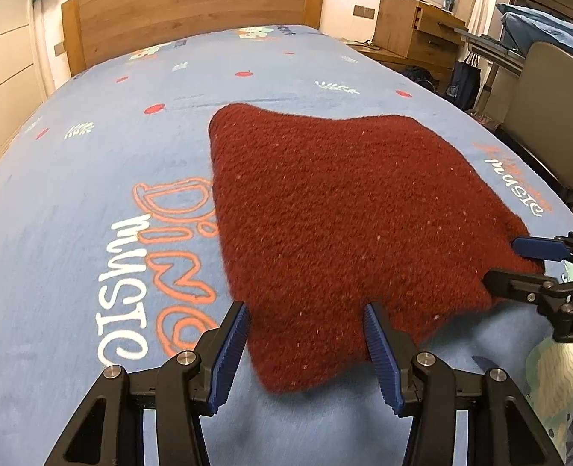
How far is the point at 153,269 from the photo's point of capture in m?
0.183

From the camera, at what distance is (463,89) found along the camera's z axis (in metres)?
1.222

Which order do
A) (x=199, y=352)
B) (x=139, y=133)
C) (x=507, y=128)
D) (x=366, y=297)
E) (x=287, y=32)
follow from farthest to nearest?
(x=287, y=32) > (x=507, y=128) > (x=139, y=133) > (x=366, y=297) > (x=199, y=352)

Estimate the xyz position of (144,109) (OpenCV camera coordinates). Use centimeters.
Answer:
(-26.0, -22.2, 39.0)

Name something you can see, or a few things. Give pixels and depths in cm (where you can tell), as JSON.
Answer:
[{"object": "chair", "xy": [559, 122]}, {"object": "blue printed bedspread", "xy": [89, 172], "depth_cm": 26.7}, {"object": "dark red fuzzy knit garment", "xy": [346, 215], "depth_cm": 13.8}, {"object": "wooden cabinet", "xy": [422, 31], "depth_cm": 106.6}, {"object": "wooden headboard", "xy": [191, 6]}]

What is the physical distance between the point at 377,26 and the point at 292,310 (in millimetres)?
2048

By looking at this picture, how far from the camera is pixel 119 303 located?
160mm

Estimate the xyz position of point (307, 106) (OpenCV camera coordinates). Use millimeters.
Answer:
(30, -202, 388)

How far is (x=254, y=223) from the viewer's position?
0.139 meters

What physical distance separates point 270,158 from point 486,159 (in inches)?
15.32

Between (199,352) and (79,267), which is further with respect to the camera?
(79,267)

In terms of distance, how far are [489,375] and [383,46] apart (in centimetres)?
198.2

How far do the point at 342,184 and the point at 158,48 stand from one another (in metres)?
1.326

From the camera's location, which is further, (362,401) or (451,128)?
(451,128)

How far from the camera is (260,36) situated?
96.2 cm

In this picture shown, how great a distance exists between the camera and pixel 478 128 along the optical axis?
1.416 ft

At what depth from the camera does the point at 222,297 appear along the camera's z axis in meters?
0.172

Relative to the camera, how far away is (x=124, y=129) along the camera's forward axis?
0.339 meters
